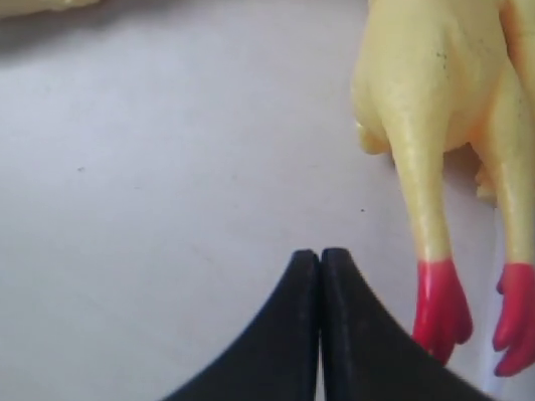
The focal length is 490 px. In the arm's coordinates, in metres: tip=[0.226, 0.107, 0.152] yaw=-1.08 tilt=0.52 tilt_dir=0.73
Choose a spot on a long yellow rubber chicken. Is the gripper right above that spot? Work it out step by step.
Long yellow rubber chicken: at (438, 88)
Going straight down, the gripper lands at: (352, 252)
Gap right in the picture ≈ 0.040 m
Gap up in the picture ≈ 0.073 m
Picture right, in the arm's axes = (cos(yaw), sin(yaw)) = (cos(-1.08), sin(-1.08)) = (0.471, -0.882)
Picture up, in the arm's axes = (-sin(yaw), cos(yaw)) = (0.882, 0.471)
Move = gap right × picture right + gap up × picture up = 0.040 × (0.471, -0.882) + 0.073 × (0.882, 0.471) = (0.083, -0.001) m
Goal = tip + move = (0.226, 0.107) + (0.083, -0.001) = (0.309, 0.106) m
Length of the move = √(0.083² + (-0.001)²) = 0.083 m
Lined up (within 0.02 m)? 0.083 ≥ 0.02, so no
